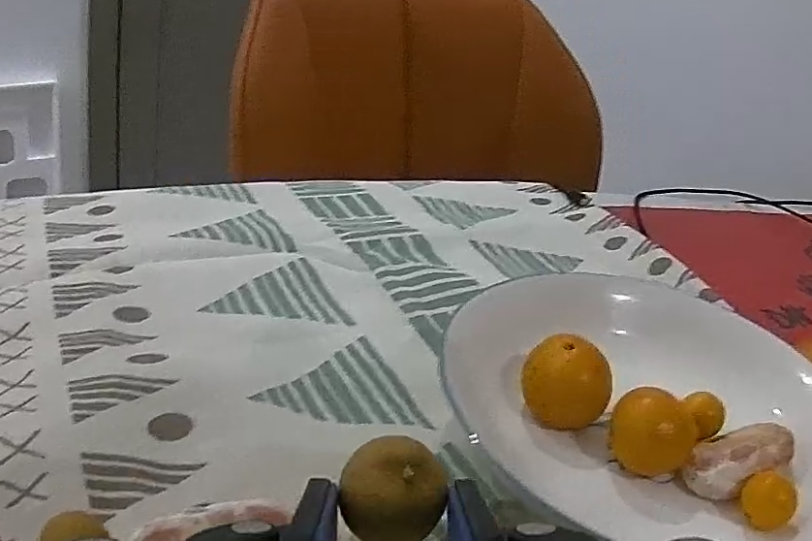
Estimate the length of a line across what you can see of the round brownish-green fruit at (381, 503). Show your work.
True size ~ 2.3 cm
Opposite edges: (352, 533), (432, 453)
Size in pixels = sqrt((432 - 352)**2 + (533 - 453)**2) = 113 px
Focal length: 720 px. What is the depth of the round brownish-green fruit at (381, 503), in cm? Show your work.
Distance from the camera = focal length * true size / size in pixels = 720 * 2.3 / 113 = 14.7 cm
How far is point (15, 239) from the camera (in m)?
0.406
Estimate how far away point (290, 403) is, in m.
0.311
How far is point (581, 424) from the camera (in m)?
0.311
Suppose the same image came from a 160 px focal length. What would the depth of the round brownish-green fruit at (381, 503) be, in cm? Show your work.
Distance from the camera = focal length * true size / size in pixels = 160 * 2.3 / 113 = 3.3 cm
